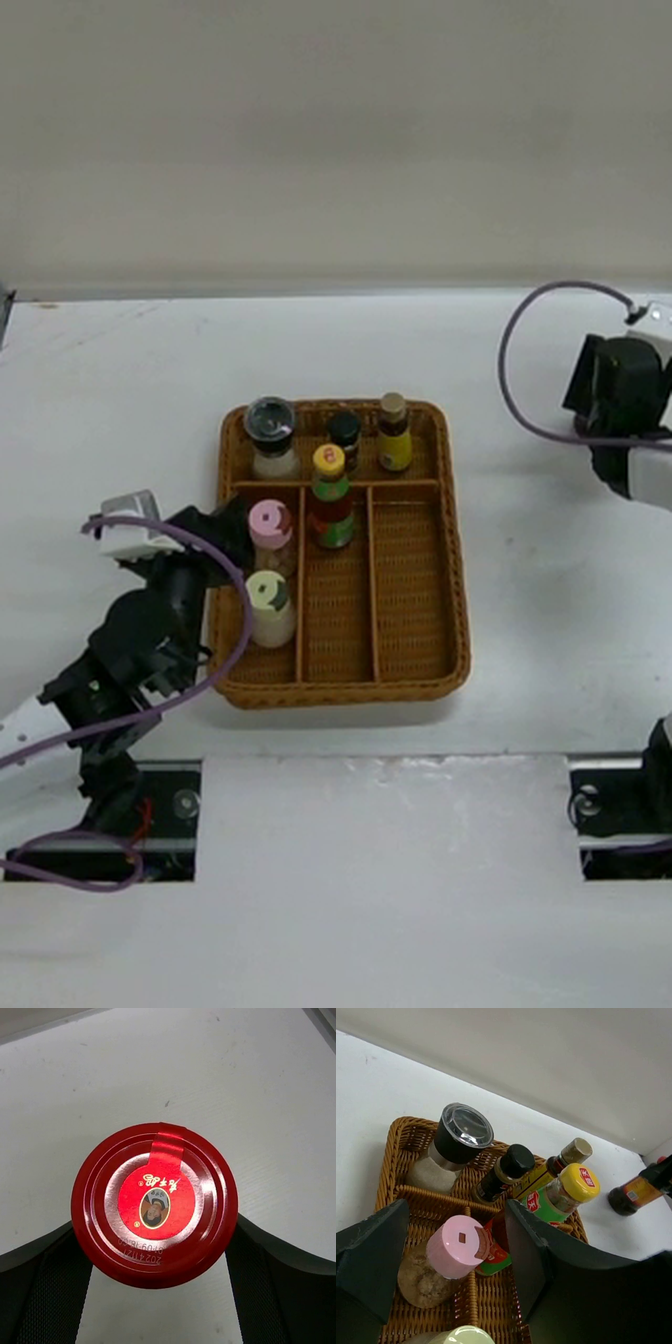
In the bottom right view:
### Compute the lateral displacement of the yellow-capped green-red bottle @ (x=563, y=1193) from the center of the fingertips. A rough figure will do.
9cm to the right.

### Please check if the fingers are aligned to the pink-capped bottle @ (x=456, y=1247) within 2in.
No.

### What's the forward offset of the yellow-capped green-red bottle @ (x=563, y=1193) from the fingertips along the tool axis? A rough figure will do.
5cm.

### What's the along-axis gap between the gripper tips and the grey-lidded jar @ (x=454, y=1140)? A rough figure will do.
13cm.

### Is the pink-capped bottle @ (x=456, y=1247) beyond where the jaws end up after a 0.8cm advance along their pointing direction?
Yes.

